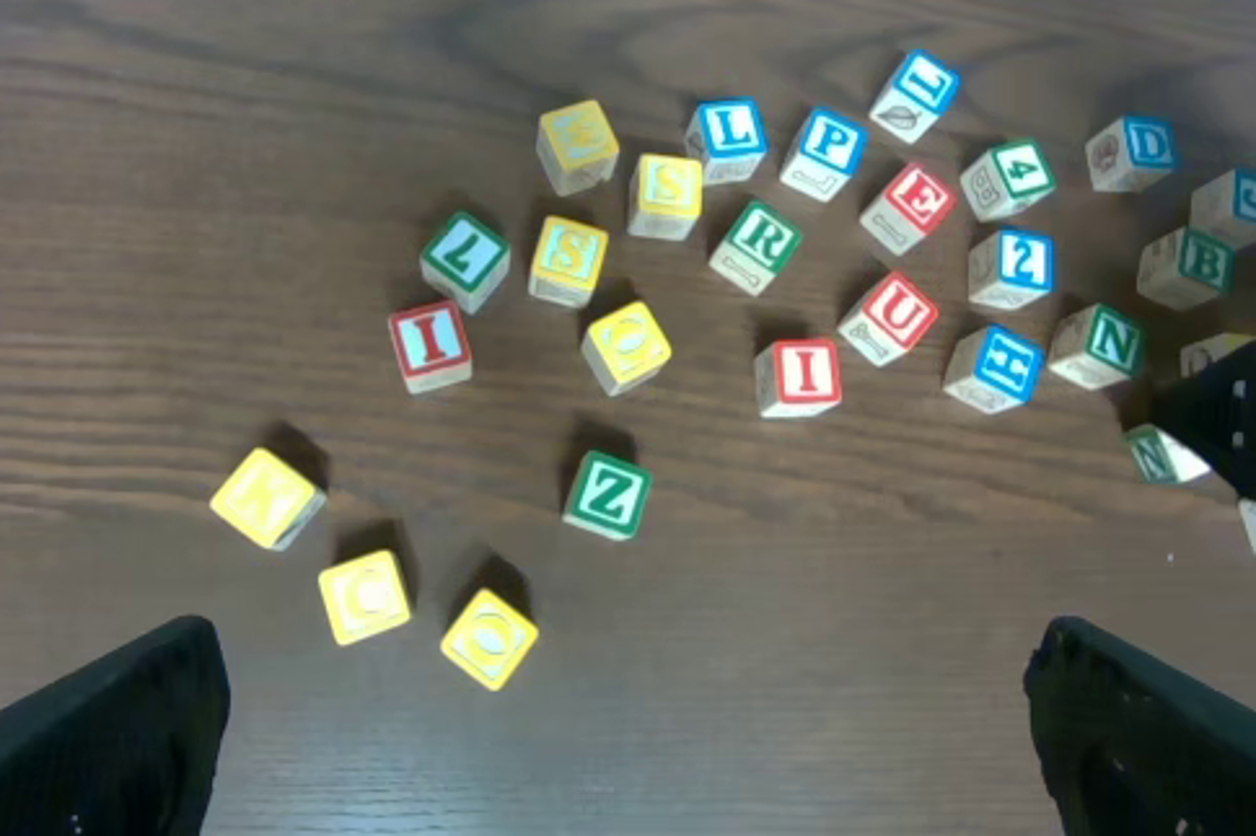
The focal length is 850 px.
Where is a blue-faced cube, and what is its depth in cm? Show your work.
Position in the image: (726, 141)
Edge pixels: (717, 100), (733, 182)
Size in the image = sqrt((733 - 717)**2 + (182 - 100)**2) = 84 px
Actual size ~ 4.0 cm
Depth = focal length * actual size / size in the image = 850 * 4.0 / 84 = 40.5 cm
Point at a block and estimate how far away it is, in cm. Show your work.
Position in the image: (490, 640)
Edge pixels: (467, 670), (514, 608)
Size in the image = sqrt((514 - 467)**2 + (670 - 608)**2) = 78 px
Actual size ~ 3.0 cm
Depth = focal length * actual size / size in the image = 850 * 3.0 / 78 = 32.7 cm
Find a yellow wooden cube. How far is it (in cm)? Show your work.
Position in the image: (363, 591)
Edge pixels: (352, 559), (377, 633)
Size in the image = sqrt((377 - 352)**2 + (633 - 559)**2) = 78 px
Actual size ~ 3.1 cm
Depth = focal length * actual size / size in the image = 850 * 3.1 / 78 = 33.8 cm
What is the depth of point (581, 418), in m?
0.40
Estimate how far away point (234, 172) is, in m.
0.40
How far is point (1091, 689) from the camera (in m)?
0.08
